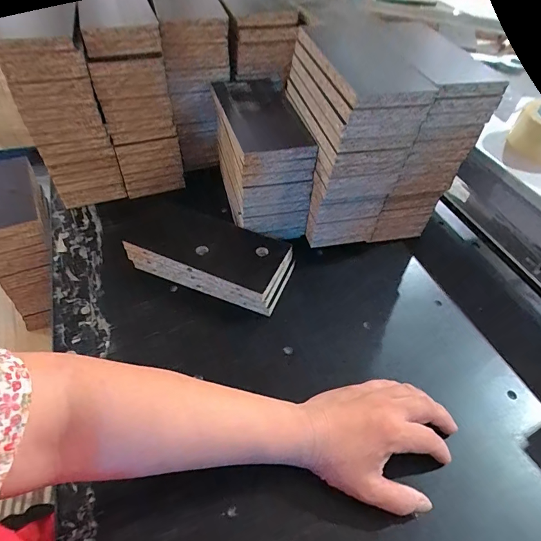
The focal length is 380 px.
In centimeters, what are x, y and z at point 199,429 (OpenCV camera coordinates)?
(-5.2, 11.8, 28.3)

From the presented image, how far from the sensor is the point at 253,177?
0.474 metres

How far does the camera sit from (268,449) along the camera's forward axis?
0.309m

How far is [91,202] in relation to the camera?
0.591m

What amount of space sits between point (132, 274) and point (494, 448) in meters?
0.454

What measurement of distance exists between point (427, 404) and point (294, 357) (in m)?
0.145

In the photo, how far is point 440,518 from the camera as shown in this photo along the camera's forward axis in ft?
1.107

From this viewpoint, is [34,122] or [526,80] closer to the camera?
[34,122]

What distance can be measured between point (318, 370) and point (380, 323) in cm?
10.7

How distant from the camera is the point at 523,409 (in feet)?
1.335

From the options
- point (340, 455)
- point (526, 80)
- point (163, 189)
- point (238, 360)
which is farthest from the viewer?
point (526, 80)

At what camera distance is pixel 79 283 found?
489 millimetres

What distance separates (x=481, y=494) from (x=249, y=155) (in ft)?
1.362

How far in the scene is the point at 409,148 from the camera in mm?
444

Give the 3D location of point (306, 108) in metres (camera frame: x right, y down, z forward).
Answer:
(0.051, -0.227, 0.538)

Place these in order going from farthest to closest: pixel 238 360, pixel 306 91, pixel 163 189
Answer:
pixel 163 189
pixel 306 91
pixel 238 360

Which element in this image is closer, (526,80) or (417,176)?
(417,176)

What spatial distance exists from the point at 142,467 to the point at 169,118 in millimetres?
490

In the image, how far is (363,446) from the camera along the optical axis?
1.071 feet

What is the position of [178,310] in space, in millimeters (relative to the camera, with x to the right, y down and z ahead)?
(-114, 49, 471)

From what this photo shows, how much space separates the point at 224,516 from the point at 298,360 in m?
0.168

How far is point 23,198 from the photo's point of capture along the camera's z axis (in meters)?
0.685

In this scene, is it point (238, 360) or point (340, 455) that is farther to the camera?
point (238, 360)
